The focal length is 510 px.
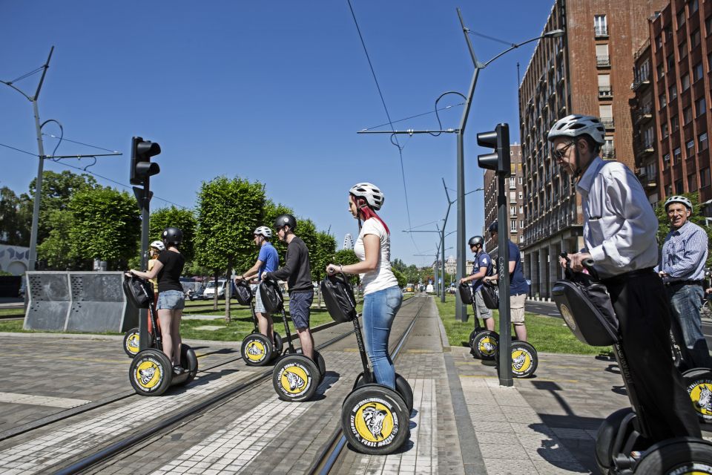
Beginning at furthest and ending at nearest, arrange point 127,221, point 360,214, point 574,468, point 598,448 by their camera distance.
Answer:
point 127,221 → point 360,214 → point 574,468 → point 598,448

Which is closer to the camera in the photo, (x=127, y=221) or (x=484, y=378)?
(x=484, y=378)

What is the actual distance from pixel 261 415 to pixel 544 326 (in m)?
12.4

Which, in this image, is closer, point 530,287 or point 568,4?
point 568,4

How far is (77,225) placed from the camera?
2195cm

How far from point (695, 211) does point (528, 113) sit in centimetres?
3821

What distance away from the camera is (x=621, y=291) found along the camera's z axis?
241 centimetres

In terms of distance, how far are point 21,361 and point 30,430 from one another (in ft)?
14.5

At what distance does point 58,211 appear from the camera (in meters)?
50.4

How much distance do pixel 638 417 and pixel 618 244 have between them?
86 cm

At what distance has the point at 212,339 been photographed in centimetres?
1093

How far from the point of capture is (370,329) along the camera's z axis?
143 inches

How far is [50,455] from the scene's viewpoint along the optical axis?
11.7 ft

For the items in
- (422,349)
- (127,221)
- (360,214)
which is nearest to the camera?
(360,214)

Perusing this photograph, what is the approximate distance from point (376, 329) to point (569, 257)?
1490 mm

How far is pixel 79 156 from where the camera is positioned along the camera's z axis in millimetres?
18750

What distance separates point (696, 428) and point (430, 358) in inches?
246

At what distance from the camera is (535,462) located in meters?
3.42

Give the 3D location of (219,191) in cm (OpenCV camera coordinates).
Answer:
(-481, -164, 1802)

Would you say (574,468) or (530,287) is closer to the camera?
(574,468)

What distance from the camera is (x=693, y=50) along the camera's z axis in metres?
35.7

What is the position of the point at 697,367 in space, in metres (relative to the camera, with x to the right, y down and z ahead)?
(3.01, 1.15, 4.50)

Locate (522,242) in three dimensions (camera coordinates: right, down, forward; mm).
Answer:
(24466, 708, 74938)
